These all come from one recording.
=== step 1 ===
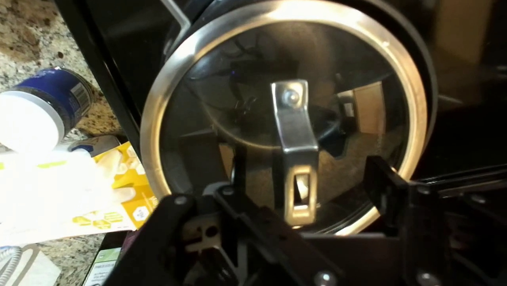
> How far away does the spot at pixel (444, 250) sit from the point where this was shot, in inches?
Estimated at 3.2 in.
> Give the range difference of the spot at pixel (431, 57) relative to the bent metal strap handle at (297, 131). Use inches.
Roughly 6.1 in farther from the camera.
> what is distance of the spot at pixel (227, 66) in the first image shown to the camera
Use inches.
6.3 in, roughly.
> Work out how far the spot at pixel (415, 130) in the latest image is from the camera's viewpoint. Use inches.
7.2 in from the camera.
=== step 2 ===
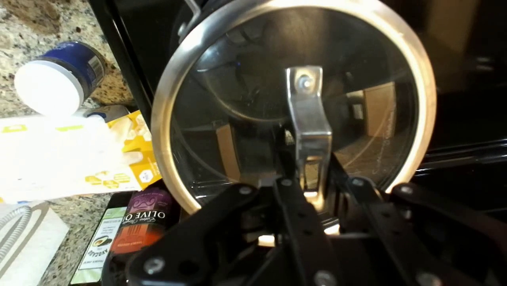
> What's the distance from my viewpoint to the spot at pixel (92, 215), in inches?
I'd say 22.5 in.
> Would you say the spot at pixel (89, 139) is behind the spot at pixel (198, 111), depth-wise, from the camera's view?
yes
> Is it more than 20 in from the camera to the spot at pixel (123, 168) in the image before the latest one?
no
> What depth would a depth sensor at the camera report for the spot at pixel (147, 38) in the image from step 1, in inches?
The camera is 10.9 in from the spot at pixel (147, 38) in the image from step 1.
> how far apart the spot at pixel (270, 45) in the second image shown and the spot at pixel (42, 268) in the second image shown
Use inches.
My estimate is 24.5 in.
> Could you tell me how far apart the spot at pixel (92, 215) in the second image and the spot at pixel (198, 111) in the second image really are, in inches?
About 19.8 in apart.
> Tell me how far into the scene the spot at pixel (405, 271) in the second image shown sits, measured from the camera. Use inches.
I'd estimate 2.8 in.
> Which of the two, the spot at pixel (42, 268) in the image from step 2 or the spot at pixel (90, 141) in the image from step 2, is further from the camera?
The spot at pixel (42, 268) in the image from step 2, it's more distant.
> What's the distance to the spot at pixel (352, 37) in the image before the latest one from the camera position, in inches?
That's 6.1 in.
